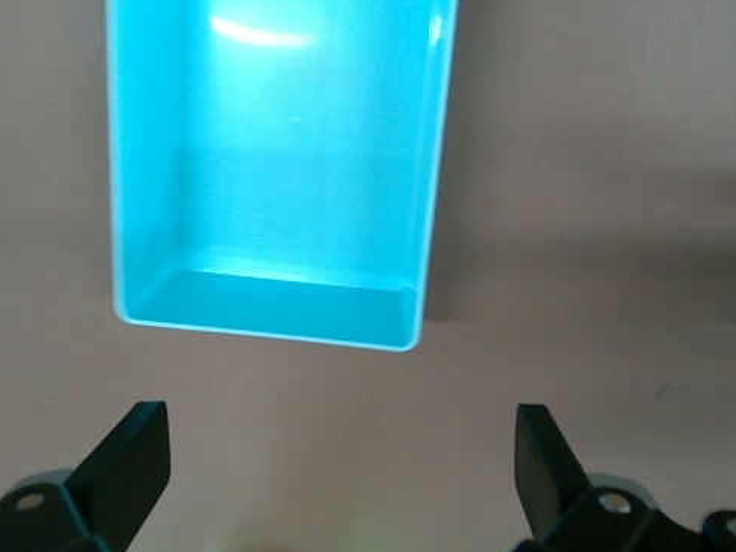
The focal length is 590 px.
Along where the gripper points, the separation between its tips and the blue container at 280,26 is 35.5cm.
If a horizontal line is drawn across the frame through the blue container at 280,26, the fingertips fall below it.
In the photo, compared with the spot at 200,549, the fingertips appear higher.
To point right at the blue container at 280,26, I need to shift 7.4cm left and 19.2cm up.
